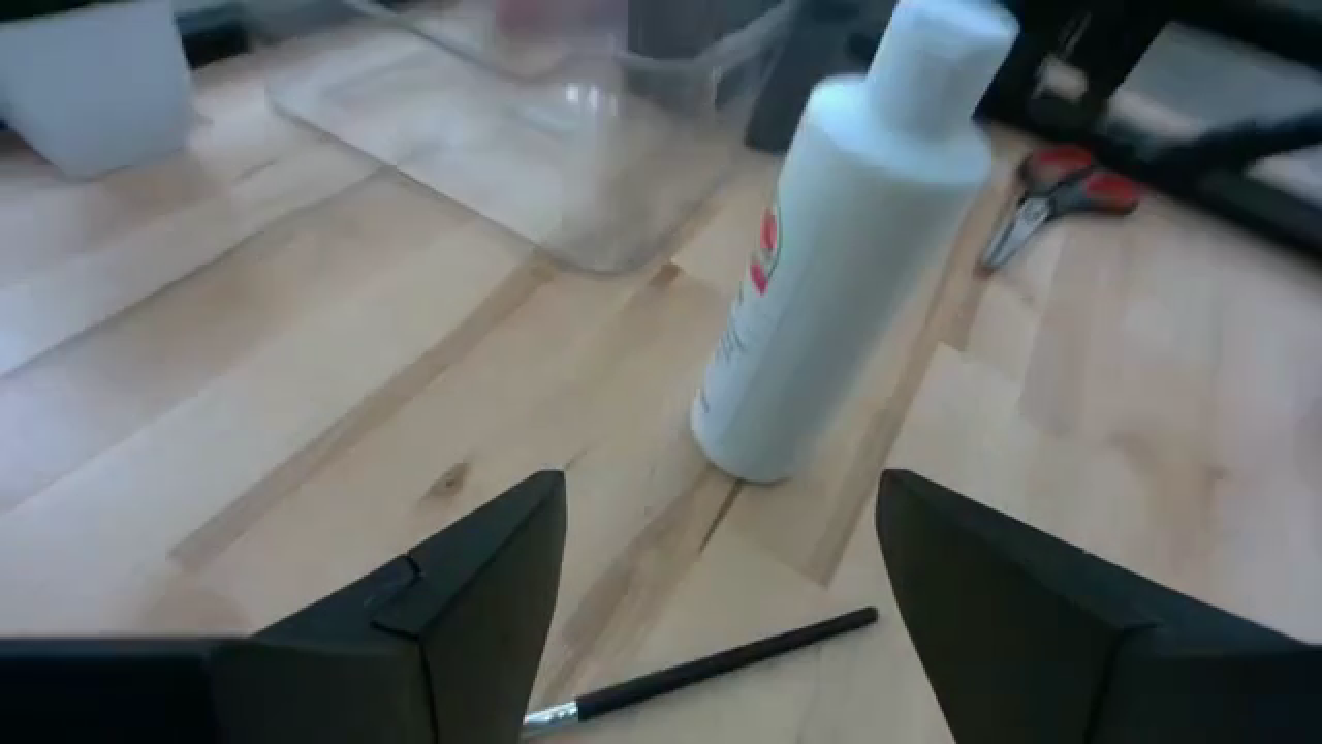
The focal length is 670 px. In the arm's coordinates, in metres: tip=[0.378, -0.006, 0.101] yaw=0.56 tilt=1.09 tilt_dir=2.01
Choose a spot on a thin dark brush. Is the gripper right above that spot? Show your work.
Thin dark brush: at (703, 672)
Spot straight below the gripper: (623, 693)
Offset right in the picture ≈ 0.024 m
Offset up in the picture ≈ 0.008 m
Picture right, in the arm's axes = (cos(yaw), sin(yaw)) = (cos(0.56), sin(0.56)) = (0.847, 0.531)
Picture up, in the arm's axes = (-sin(yaw), cos(yaw)) = (-0.531, 0.847)
Move = offset right × picture right + offset up × picture up = 0.024 × (0.847, 0.531) + 0.008 × (-0.531, 0.847) = (0.016, 0.020) m
New position = tip + move = (0.378, -0.006) + (0.016, 0.020) = (0.394, 0.014) m
Distance to move = √(0.016² + 0.020²) = 0.026 m
Lined up (within 0.02 m)? 0.026 ≥ 0.02, so no
